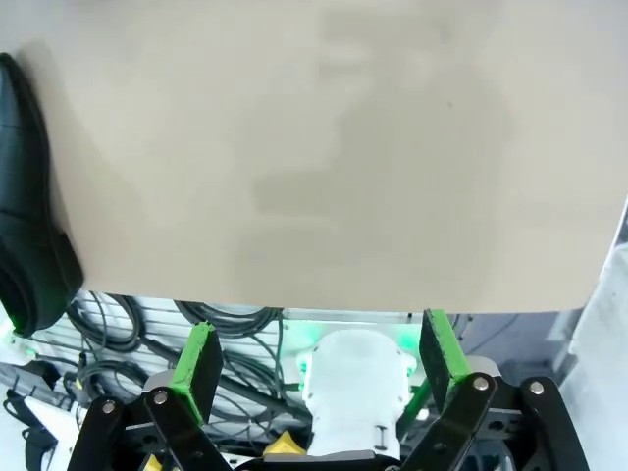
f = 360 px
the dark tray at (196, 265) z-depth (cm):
not in view
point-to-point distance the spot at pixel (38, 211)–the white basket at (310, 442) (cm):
no white basket in view
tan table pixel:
(324, 147)
